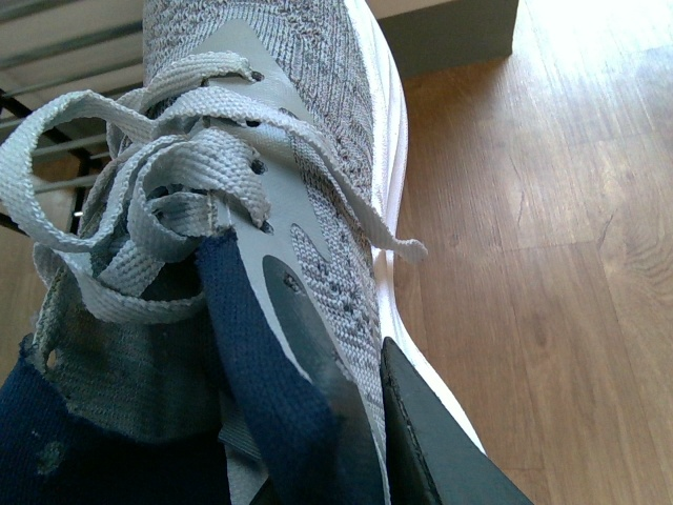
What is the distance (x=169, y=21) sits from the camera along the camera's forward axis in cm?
12.7

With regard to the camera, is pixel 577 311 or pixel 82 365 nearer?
pixel 82 365

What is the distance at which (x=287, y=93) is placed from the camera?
100mm

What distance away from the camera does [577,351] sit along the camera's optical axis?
18.22 inches

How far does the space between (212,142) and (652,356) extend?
1.756 ft

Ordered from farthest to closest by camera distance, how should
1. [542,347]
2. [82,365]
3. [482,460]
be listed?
[542,347] → [82,365] → [482,460]

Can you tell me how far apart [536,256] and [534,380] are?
146mm

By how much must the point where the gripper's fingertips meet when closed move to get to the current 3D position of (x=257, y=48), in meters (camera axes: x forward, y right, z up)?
(0.007, -0.028, 0.077)

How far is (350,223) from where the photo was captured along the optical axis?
0.094 meters

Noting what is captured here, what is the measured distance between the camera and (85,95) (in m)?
0.080

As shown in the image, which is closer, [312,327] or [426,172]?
[312,327]

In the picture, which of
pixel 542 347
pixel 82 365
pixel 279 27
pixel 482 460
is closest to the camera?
pixel 482 460

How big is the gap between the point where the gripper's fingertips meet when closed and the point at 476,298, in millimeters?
438

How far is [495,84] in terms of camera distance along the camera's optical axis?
592 millimetres

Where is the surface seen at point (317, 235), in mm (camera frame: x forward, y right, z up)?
(80, -4, 4)

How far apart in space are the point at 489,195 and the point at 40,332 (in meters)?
0.533

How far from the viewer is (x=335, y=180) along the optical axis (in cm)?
9.2

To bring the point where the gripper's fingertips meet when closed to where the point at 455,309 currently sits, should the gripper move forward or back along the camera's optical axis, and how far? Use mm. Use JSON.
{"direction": "forward", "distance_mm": 405}

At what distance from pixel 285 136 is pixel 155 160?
0.026 metres

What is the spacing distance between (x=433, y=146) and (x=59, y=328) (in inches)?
22.07

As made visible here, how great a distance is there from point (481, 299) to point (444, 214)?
0.120 meters

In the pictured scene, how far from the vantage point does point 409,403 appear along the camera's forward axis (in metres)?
0.074

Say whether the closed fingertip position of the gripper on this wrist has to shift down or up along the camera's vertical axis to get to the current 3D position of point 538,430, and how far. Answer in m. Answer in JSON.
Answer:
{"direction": "down", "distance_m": 0.164}

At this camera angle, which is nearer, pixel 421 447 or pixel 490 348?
pixel 421 447

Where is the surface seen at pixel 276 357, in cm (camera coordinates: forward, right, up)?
(6.1, -0.9, -1.5)

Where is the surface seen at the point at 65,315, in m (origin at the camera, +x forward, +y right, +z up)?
(0.081, -0.053, -0.011)

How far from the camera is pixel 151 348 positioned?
9.1 centimetres
